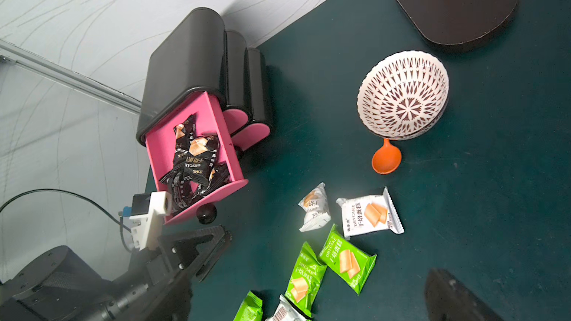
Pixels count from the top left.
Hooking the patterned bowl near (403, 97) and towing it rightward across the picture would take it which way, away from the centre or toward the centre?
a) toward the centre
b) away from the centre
b
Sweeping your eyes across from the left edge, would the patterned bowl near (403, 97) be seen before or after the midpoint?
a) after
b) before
a
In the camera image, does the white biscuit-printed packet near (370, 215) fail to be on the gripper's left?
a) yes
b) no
a
